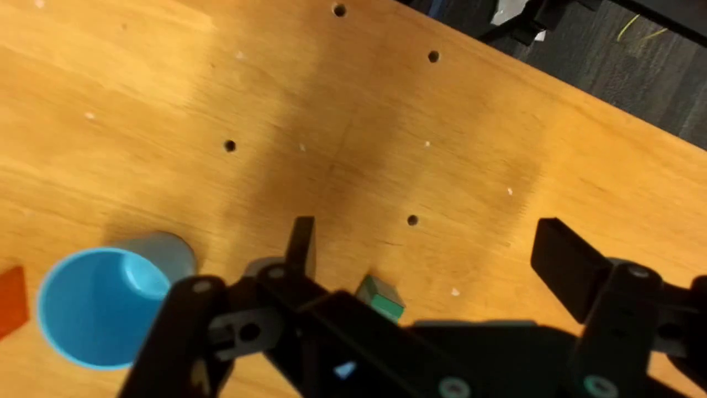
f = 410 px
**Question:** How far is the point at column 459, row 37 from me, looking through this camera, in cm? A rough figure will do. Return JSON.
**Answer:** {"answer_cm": 33}

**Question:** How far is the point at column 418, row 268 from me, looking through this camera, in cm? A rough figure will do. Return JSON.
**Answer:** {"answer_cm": 34}

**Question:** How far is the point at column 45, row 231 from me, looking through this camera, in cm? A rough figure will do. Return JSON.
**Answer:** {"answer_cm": 31}

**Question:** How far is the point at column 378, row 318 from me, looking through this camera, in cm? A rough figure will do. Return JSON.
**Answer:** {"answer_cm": 9}

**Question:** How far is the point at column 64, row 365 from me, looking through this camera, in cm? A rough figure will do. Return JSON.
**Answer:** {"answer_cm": 33}

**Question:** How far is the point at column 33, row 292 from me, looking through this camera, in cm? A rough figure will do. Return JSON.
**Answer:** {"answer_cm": 31}

